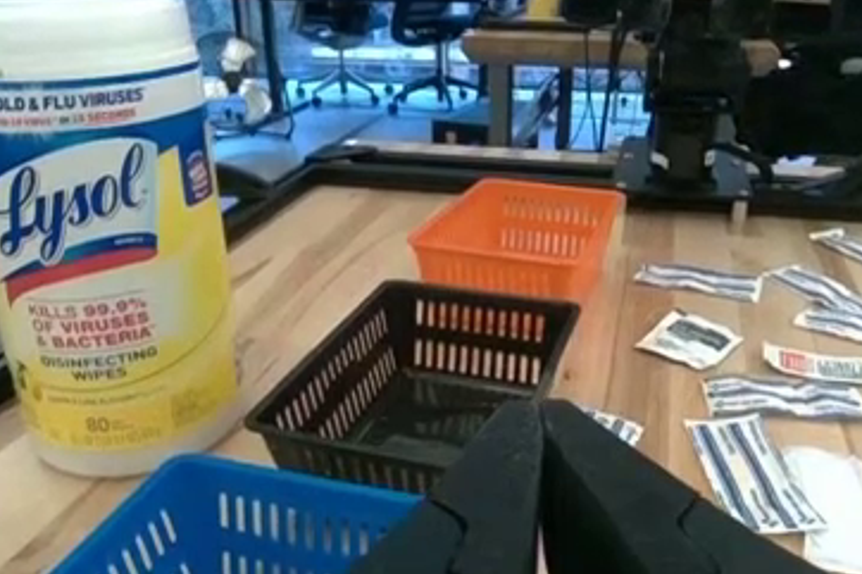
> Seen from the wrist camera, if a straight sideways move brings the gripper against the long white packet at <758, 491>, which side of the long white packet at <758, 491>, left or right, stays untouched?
right
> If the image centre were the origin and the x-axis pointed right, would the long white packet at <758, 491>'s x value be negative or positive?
positive
